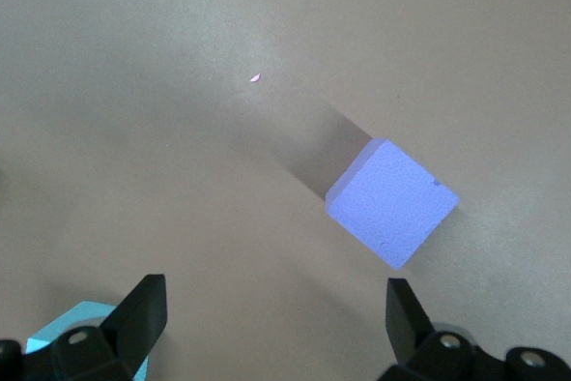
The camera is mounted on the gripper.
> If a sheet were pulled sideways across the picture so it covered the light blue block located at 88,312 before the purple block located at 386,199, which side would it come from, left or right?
Left.
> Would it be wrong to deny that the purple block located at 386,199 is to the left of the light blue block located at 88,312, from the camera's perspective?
No.
